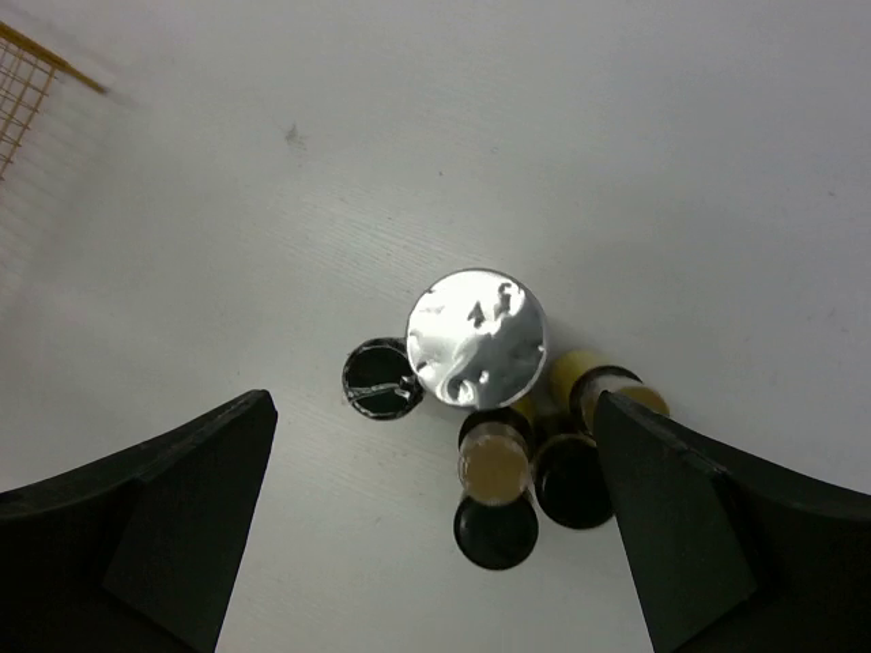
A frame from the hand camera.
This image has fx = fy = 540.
[request] Width of the silver cap located at (475, 336) please. Measure in centimetres.
[reply] 5.5 cm
[request] Where along the depth axis is the black-capped jar located at (383, 377), counting from the camera (centimetres)?
[reply] 26.2 cm
[request] What's the distance between the black-capped jar located at (383, 377) and the silver cap located at (475, 336) (centimetres)?
[reply] 6.8 cm
[request] Which has the lower depth value, the rack located at (41, 68) or the silver cap located at (475, 336)?
[reply] the silver cap
